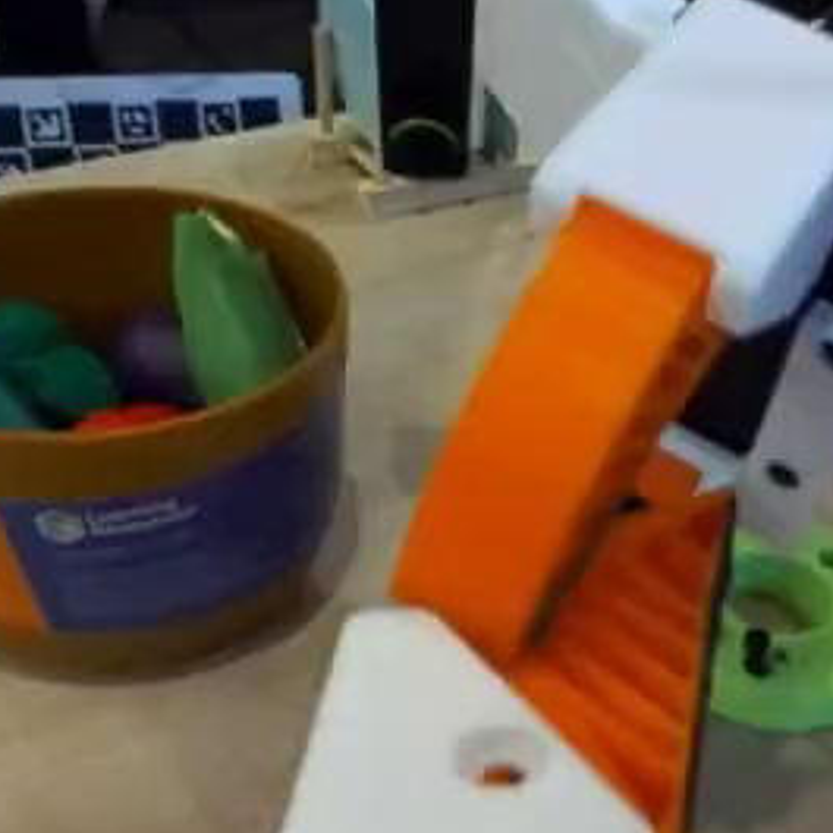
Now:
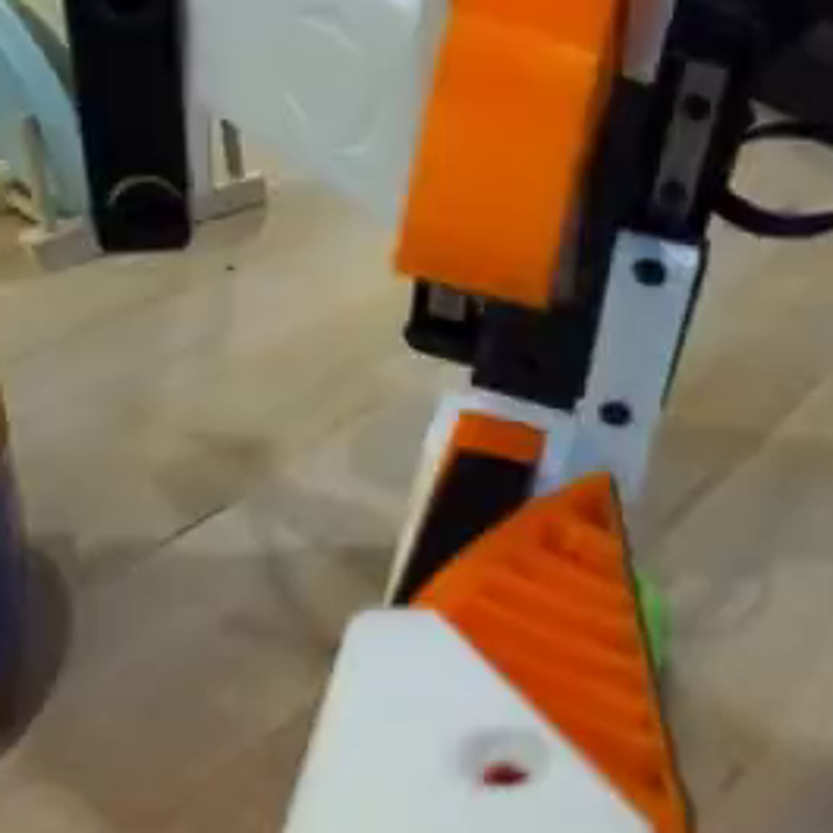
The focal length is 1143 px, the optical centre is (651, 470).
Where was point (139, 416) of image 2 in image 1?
[438, 360]
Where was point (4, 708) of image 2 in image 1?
[298, 596]
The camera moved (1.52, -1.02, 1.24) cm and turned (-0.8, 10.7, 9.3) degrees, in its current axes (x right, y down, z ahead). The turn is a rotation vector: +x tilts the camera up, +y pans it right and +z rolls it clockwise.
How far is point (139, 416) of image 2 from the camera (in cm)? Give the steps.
Match in image 1: (438, 360)
Lens distortion: small
Corrected for the turn = (438, 360) rotated by (0.8, -10.7, -9.3) degrees = (189, 393)
Parallax in x = 189 - 139 = 50 px
Pixels from centre = 189 - 651 = -462 px
Depth = (focal length · move right - pixels from centre · move ahead) / parallax = (1143 · 1.52 - (-462) · 1.24) / 50 = (1737.36 - (-572.88)) / 50 = 2310.24 / 50 = 46.2 cm
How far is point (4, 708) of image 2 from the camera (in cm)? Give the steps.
Match in image 1: (298, 596)
Lens distortion: small
Corrected for the turn = (298, 596) rotated by (0.8, -10.7, -9.3) degrees = (75, 667)
Parallax in x = 75 - 4 = 71 px
Pixels from centre = 75 - 651 = -576 px
Depth = (focal length · move right - pixels from centre · move ahead) / parallax = (1143 · 1.52 - (-576) · 1.24) / 71 = (1737.36 - (-714.24)) / 71 = 2451.6 / 71 = 34.5 cm
